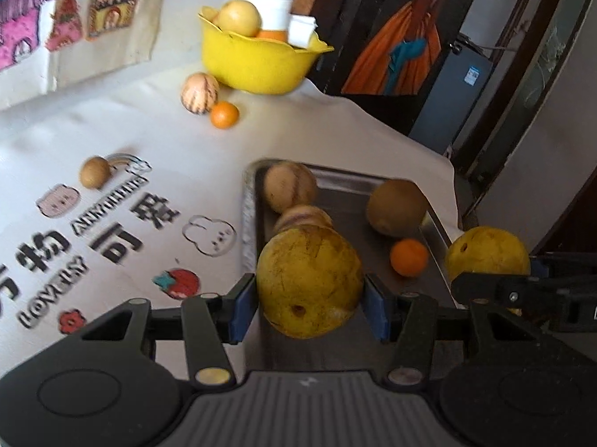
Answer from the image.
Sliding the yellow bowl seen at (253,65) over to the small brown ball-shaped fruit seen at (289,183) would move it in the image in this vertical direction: down.
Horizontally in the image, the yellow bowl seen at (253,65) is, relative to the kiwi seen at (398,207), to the left.
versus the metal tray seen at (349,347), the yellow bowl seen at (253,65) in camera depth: farther
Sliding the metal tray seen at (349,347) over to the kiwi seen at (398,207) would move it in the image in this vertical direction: up.
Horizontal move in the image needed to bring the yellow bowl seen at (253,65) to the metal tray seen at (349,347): right.
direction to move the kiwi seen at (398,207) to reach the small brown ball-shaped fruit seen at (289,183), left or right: left
